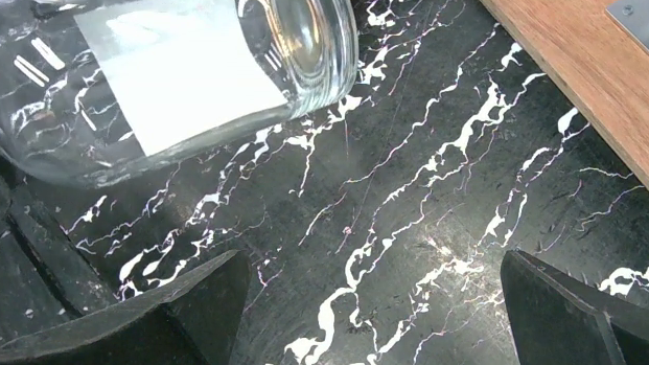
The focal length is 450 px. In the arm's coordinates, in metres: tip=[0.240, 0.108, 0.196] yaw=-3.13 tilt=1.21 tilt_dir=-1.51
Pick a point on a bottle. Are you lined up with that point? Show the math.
Bottle: at (131, 60)
Spot straight below the gripper: (408, 310)
Gap right in the picture ≈ -0.101 m
Gap up in the picture ≈ 0.086 m
Picture right, in the arm's axes = (cos(yaw), sin(yaw)) = (cos(-3.13), sin(-3.13)) = (-1.000, -0.012)
Picture up, in the arm's axes = (-sin(yaw), cos(yaw)) = (0.012, -1.000)
Move = gap right * picture right + gap up * picture up = -0.101 * (-1.000, -0.012) + 0.086 * (0.012, -1.000) = (0.102, -0.085) m
Target = tip + move = (0.240, 0.108) + (0.102, -0.085) = (0.342, 0.023) m
Distance to move = sqrt(0.102^2 + (-0.085)^2) = 0.133 m
Lined up (within 0.02 m)? 0.133 >= 0.02, so no
